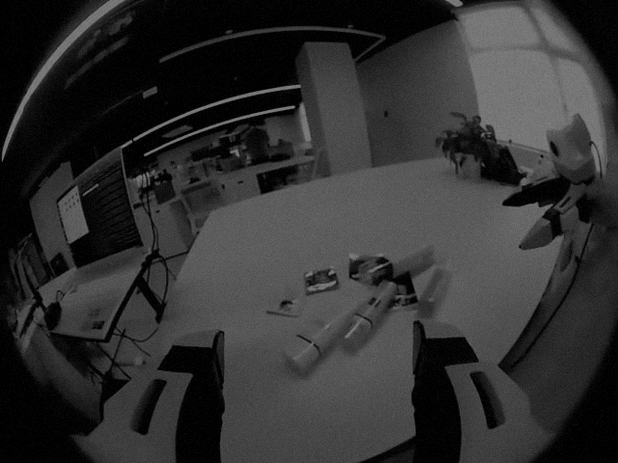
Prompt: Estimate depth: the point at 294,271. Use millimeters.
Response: 435

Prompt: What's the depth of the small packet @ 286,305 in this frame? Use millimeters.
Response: 346

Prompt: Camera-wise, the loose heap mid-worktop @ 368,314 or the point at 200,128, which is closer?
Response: loose heap mid-worktop @ 368,314

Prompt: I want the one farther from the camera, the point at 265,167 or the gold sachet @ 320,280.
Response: point at 265,167

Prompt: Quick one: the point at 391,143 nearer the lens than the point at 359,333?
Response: no

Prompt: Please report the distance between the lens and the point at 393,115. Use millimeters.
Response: 2886

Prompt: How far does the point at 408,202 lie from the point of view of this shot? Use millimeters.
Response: 658

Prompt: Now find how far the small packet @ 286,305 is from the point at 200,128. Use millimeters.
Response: 5898

